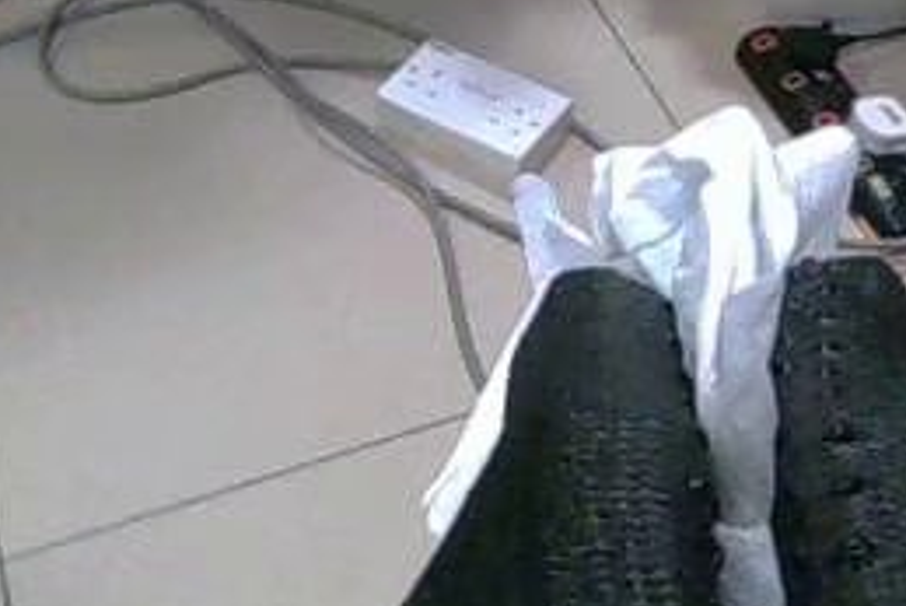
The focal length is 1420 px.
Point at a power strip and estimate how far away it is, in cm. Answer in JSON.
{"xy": [477, 117], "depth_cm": 108.8}
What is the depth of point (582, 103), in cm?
115.9
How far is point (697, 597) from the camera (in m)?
0.063
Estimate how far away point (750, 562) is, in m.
0.077
